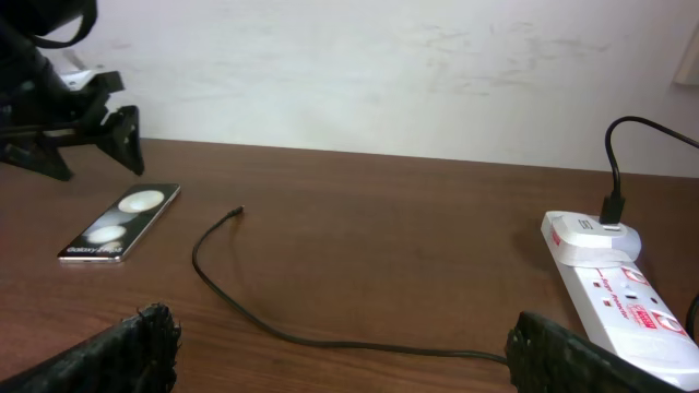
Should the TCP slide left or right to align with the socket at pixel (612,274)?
right
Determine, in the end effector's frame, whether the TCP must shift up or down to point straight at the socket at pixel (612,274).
down
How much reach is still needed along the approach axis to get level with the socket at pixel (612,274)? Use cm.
18.9cm
